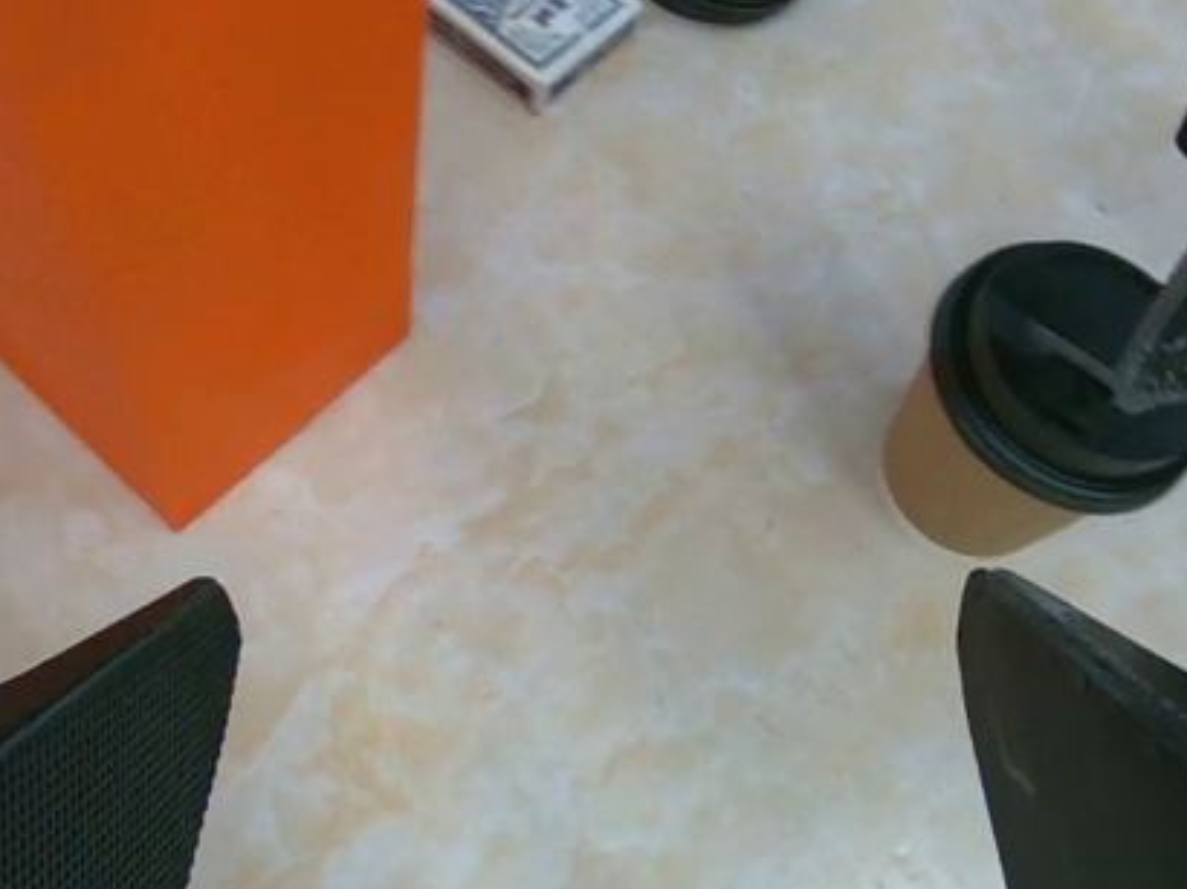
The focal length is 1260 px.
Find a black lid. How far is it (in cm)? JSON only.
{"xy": [1049, 302], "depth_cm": 37.9}
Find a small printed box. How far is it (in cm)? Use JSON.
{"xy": [528, 13], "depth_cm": 51.0}
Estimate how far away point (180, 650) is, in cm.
12.7
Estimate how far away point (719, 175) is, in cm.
51.2
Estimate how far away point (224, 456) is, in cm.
40.0
